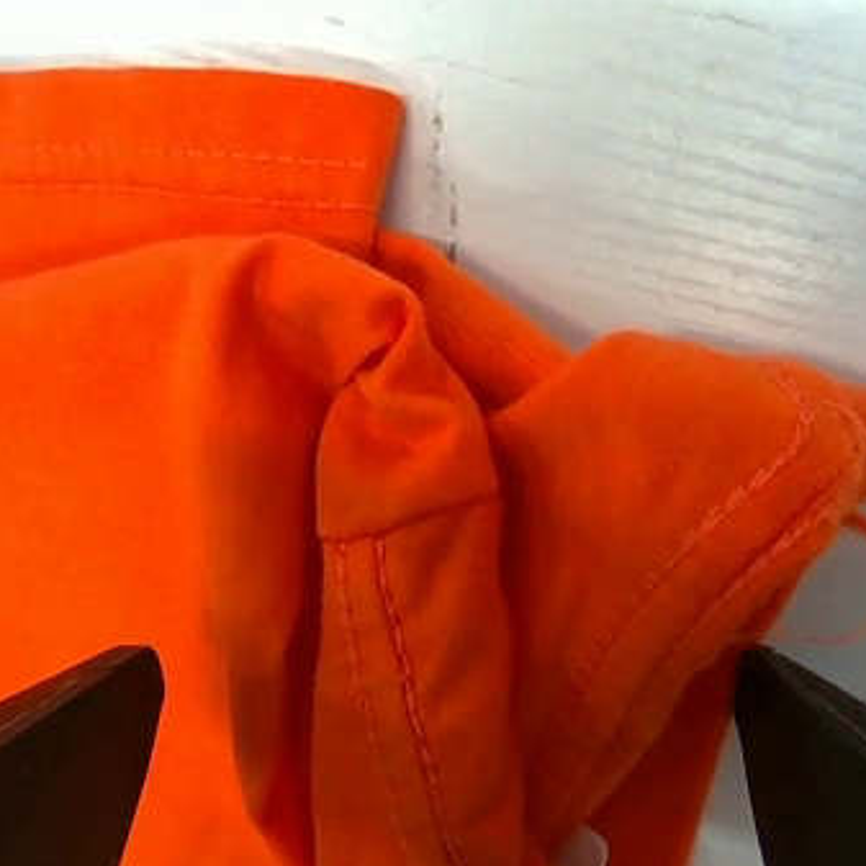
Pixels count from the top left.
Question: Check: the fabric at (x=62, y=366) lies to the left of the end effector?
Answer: Yes.

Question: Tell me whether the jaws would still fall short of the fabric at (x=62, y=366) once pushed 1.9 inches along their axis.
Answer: No.

